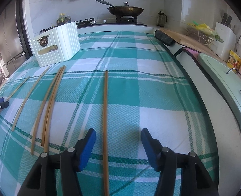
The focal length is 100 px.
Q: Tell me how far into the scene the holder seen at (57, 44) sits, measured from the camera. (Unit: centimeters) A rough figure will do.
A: About 22 cm
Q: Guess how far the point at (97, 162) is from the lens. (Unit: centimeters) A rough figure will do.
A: About 9 cm
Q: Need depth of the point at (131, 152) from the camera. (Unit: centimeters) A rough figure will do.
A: About 10 cm
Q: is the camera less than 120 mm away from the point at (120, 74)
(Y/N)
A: N
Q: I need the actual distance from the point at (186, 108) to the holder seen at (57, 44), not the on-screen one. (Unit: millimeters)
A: About 365 mm
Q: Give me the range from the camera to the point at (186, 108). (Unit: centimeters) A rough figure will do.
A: About 14 cm
